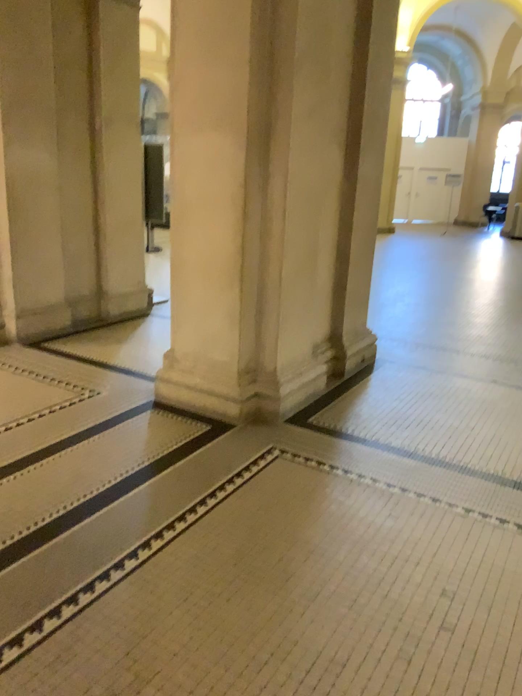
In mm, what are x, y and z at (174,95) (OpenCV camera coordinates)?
(-523, -1494, 3520)

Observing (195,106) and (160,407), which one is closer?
(195,106)

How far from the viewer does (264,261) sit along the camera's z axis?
3.66 meters

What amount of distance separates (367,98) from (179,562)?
3595mm

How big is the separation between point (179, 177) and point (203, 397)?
1.41 m

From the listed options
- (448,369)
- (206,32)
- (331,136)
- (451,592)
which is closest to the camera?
(451,592)

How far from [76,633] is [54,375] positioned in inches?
102

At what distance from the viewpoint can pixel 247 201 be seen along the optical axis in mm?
3545

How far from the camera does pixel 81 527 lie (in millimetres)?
2510

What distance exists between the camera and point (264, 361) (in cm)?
378

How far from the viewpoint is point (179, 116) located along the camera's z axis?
3527 mm

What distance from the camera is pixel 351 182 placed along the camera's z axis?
433 cm

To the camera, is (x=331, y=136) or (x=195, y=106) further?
(x=331, y=136)

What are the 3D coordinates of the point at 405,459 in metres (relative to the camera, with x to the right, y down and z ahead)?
(0.82, 0.67, 3.27)

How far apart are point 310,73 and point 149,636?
3.06 metres

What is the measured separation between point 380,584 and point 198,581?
0.71 m

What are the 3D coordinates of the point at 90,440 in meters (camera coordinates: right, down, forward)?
(-0.97, 0.57, 3.30)

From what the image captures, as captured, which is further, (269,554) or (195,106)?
(195,106)

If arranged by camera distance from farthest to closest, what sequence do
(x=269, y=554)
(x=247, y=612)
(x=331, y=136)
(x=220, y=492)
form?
(x=331, y=136)
(x=220, y=492)
(x=269, y=554)
(x=247, y=612)

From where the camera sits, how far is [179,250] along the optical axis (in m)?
3.77

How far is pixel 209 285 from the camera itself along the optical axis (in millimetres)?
3711

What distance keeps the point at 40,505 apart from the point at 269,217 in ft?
6.82

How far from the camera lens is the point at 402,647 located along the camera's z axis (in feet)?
6.40
